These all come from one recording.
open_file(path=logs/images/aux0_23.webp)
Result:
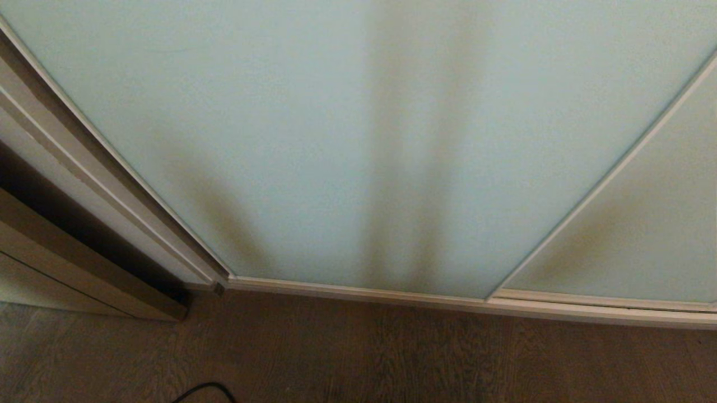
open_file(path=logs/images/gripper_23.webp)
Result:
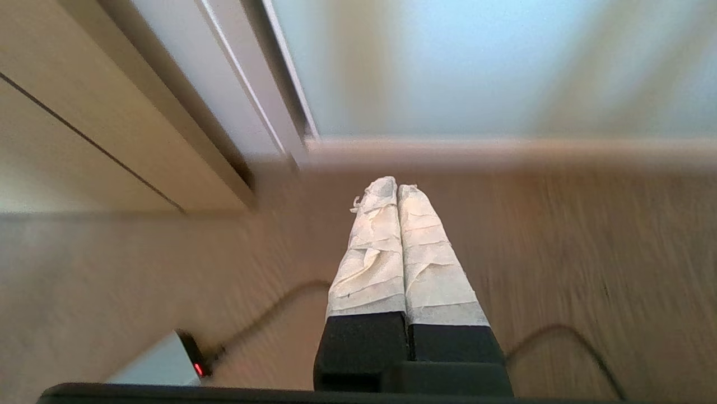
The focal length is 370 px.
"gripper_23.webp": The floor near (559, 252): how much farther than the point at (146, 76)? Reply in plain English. The floor near (559, 252) is farther by 27.4 centimeters.
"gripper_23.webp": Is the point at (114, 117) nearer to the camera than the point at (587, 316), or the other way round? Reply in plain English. The point at (114, 117) is closer to the camera.
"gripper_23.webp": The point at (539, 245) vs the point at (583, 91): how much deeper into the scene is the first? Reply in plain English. Roughly 11.6 centimeters farther from the camera.
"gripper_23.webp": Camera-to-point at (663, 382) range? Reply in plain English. It's 62.8 centimeters away.
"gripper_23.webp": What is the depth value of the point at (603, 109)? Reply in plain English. Around 66.9 centimeters.
